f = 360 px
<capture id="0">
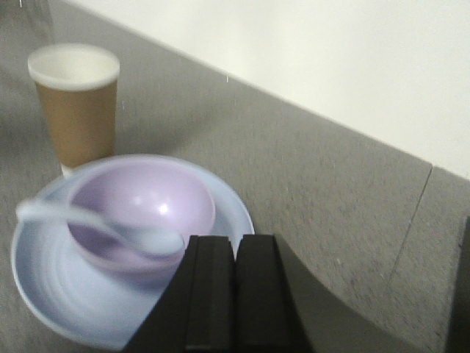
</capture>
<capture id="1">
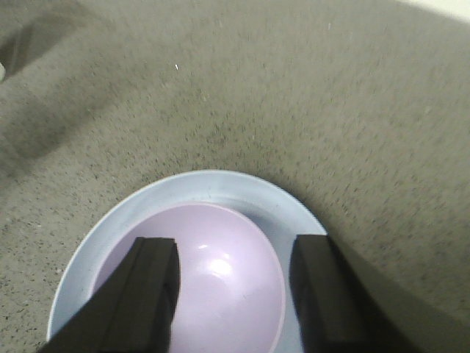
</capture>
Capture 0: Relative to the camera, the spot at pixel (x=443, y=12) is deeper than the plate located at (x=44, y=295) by 0.197 metres.
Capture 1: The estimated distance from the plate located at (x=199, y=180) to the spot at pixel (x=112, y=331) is 0.260 metres.
